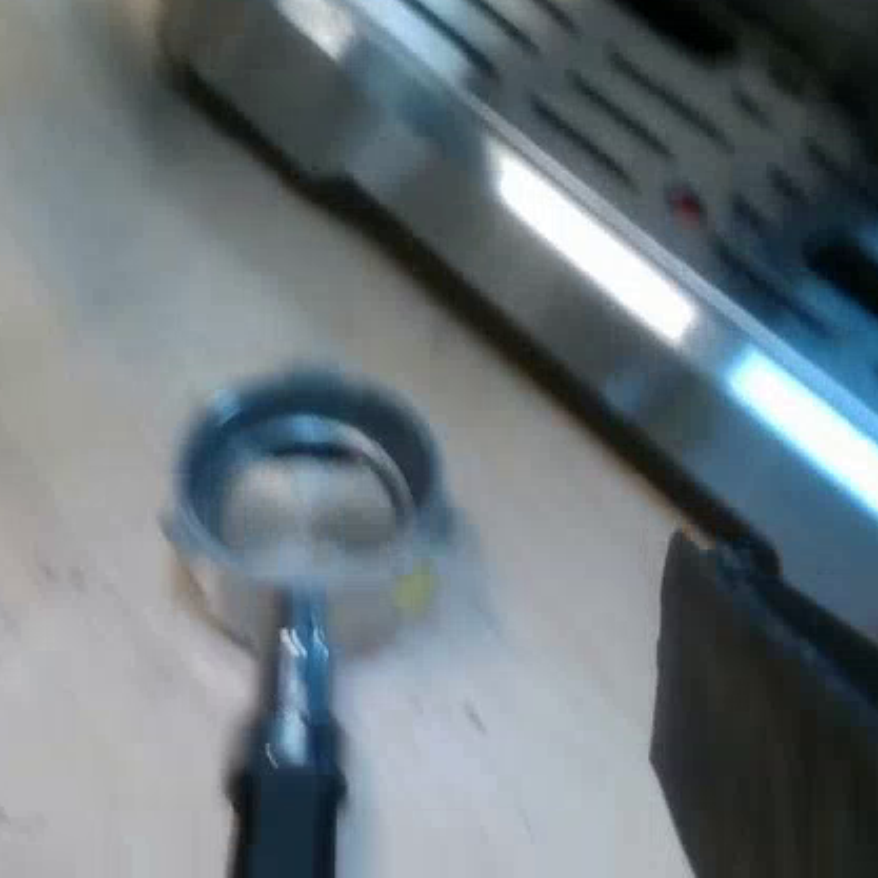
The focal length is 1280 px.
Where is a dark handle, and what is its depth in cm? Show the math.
Location: (285, 805)
Edge pixels: (236, 817), (335, 817)
Size in the image = 335 - 236 = 99 px
True size: about 1.9 cm
Depth = focal length * true size / size in the image = 1280 * 1.9 / 99 = 24.6 cm
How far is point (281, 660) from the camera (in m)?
0.274
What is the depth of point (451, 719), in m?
0.291
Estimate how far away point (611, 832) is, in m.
0.280
